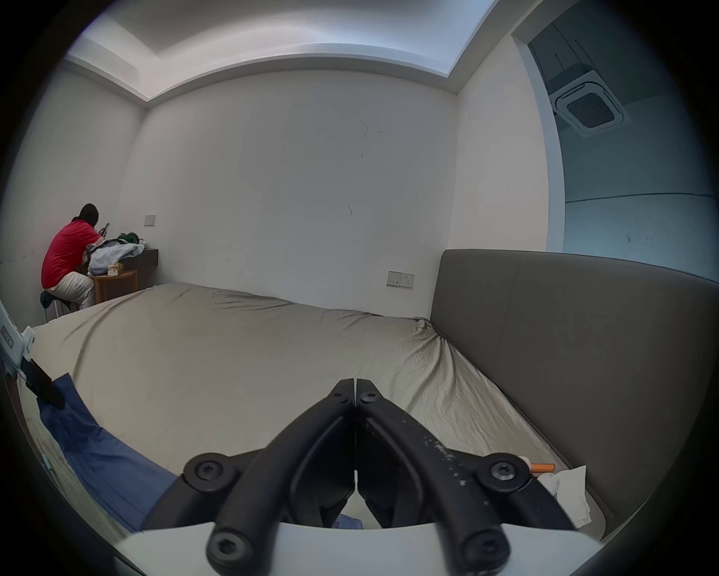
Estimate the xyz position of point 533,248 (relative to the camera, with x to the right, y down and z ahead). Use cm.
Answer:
(63.1, -14.7, 59.3)

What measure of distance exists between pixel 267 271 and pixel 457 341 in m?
1.223

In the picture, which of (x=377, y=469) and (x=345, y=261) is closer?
(x=377, y=469)

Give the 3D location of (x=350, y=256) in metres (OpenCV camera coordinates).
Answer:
(-0.061, -0.206, 1.341)

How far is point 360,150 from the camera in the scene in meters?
1.225

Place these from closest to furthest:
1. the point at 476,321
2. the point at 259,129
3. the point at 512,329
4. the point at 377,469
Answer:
1. the point at 377,469
2. the point at 512,329
3. the point at 476,321
4. the point at 259,129

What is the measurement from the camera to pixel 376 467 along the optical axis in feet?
0.227

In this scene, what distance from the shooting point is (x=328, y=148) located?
3.977 feet

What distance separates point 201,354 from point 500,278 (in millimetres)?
1101

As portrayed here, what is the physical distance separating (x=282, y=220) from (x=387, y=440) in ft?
4.644

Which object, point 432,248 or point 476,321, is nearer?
point 476,321

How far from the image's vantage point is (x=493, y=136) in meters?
0.791

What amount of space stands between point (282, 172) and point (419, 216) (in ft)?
3.167

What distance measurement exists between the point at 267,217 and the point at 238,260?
0.360 meters

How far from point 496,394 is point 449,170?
1386 millimetres

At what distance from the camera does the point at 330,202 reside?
1.278 m

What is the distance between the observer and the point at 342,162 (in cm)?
123.5

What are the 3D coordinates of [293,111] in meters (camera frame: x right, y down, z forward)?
(-0.480, -1.287, 1.141)

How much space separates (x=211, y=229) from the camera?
1263 millimetres

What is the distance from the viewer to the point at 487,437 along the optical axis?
39.2cm

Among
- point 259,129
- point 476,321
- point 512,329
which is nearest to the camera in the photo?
point 512,329

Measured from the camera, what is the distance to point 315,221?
1295 mm

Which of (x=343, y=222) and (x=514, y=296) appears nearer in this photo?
(x=514, y=296)
